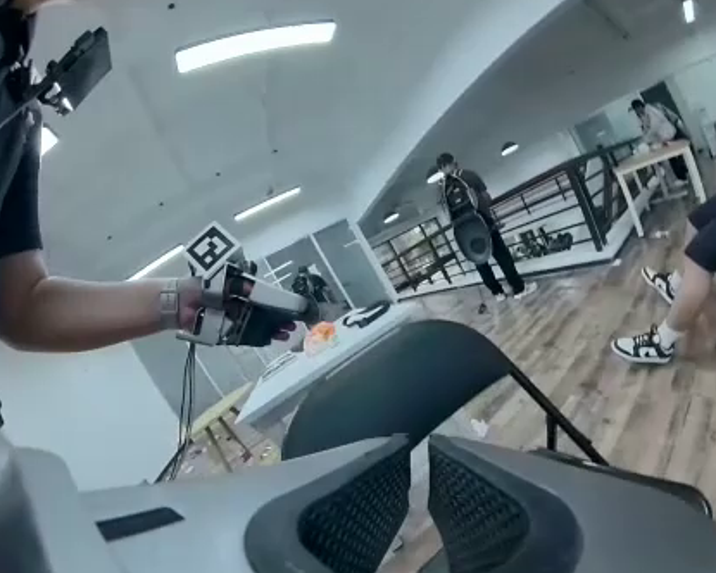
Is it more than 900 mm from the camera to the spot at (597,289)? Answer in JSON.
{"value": true}
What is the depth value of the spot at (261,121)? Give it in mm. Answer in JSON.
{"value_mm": 3451}
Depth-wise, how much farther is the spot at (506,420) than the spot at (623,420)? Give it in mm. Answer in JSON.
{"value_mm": 426}
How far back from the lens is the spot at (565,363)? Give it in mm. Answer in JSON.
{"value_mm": 1043}
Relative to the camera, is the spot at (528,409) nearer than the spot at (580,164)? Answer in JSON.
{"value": true}
